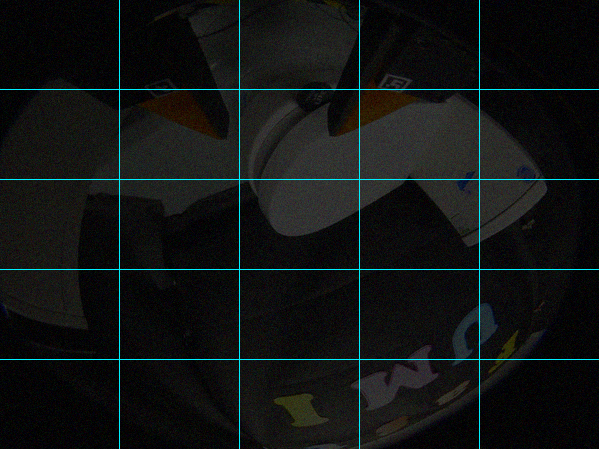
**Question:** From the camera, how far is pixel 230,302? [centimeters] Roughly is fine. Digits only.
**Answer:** 77

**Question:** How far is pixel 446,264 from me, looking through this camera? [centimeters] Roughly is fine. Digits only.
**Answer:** 73

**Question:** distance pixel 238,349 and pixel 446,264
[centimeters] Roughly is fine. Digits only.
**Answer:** 98

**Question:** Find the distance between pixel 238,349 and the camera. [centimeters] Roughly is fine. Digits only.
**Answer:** 68

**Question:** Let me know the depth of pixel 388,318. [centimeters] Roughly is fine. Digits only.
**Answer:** 68

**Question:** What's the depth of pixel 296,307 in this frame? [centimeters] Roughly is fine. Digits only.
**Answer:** 74

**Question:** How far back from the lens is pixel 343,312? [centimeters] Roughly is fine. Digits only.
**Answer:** 71

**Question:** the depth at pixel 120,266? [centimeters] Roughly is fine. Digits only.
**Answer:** 59

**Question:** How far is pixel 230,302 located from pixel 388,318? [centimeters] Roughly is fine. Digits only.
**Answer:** 65

